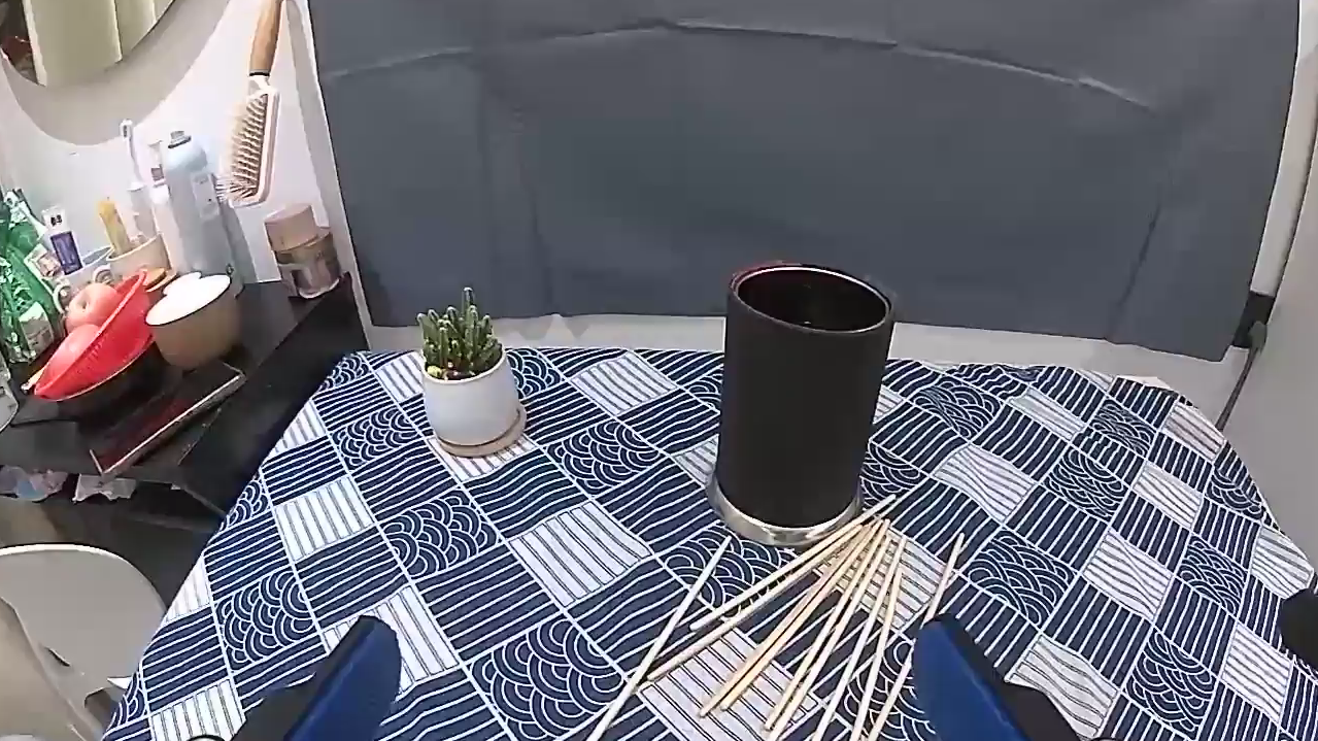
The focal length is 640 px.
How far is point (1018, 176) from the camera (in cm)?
55.3
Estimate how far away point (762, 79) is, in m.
0.527
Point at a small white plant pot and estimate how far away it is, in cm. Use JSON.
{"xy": [474, 411], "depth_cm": 49.1}
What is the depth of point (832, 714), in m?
0.327
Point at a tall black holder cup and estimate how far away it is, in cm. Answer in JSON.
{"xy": [806, 341], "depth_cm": 34.9}
